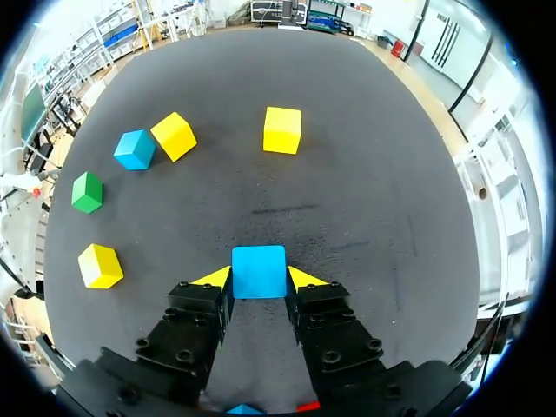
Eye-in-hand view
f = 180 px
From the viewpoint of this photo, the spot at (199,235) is 135 mm away.
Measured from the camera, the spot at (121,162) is 140 mm away.
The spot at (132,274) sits 120 mm from the camera.
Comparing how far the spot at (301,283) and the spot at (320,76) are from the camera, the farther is the spot at (320,76).
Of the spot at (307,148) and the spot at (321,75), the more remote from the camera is the spot at (321,75).
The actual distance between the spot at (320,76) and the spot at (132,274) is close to 333 mm.
